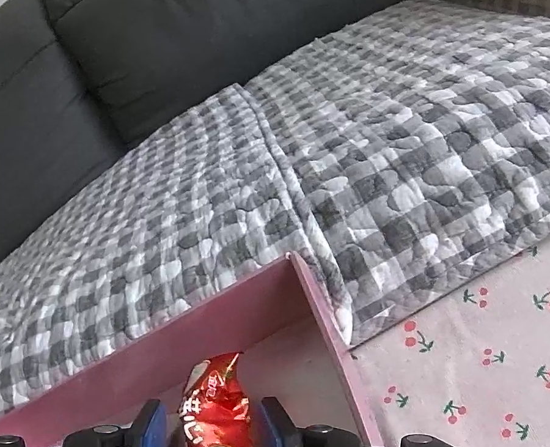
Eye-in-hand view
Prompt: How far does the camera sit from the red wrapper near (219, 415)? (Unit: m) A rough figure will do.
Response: approx. 0.18 meters

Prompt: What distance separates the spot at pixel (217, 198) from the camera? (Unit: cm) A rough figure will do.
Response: approx. 33 centimeters

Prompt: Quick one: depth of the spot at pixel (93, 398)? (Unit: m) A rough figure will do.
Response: approx. 0.23 meters

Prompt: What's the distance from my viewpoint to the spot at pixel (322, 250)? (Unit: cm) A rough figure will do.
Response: approx. 25 centimeters

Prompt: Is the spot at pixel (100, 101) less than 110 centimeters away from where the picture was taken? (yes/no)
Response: yes

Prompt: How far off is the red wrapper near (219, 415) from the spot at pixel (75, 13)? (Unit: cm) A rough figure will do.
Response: approx. 73 centimeters

